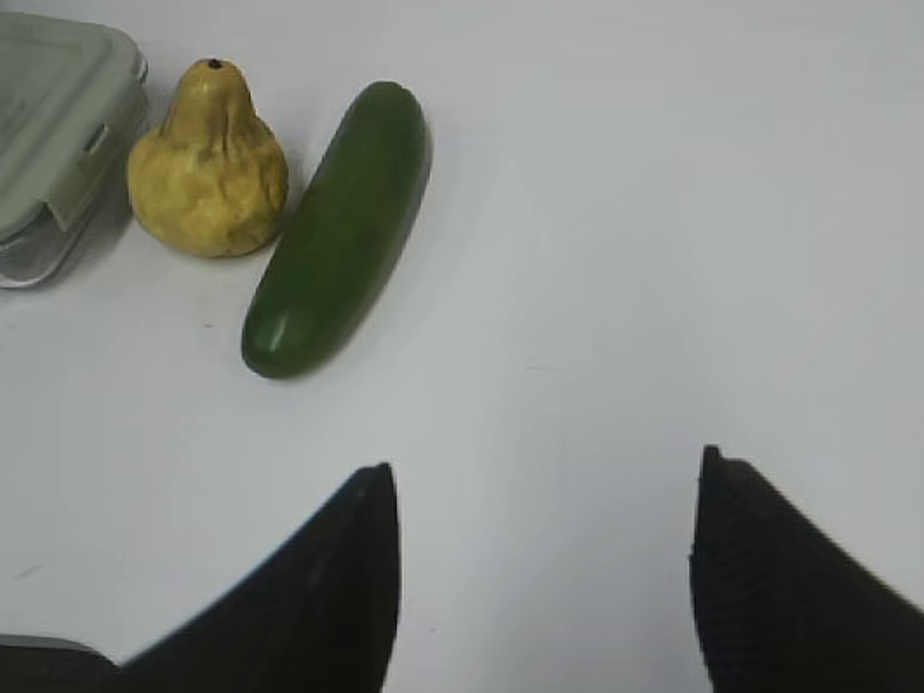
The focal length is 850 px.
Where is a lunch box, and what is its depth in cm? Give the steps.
Location: (51, 117)
Edges: (72, 21), (72, 248)
Span in pixels = 248 - 21 = 227 px
Real span: about 11.1 cm
Distance = focal length * real span / span in pixels = 850 * 11.1 / 227 = 41.6 cm
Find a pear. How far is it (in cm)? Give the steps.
Location: (206, 162)
Edges: (167, 244), (257, 115)
Span in pixels = sqrt((257 - 167)^2 + (244 - 115)^2) = 157 px
Real span: about 7.1 cm
Distance = focal length * real span / span in pixels = 850 * 7.1 / 157 = 38.4 cm
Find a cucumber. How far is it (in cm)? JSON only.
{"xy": [336, 228], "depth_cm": 38.4}
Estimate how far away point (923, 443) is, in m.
0.378
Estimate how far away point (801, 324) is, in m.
0.412
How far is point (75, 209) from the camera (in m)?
0.389
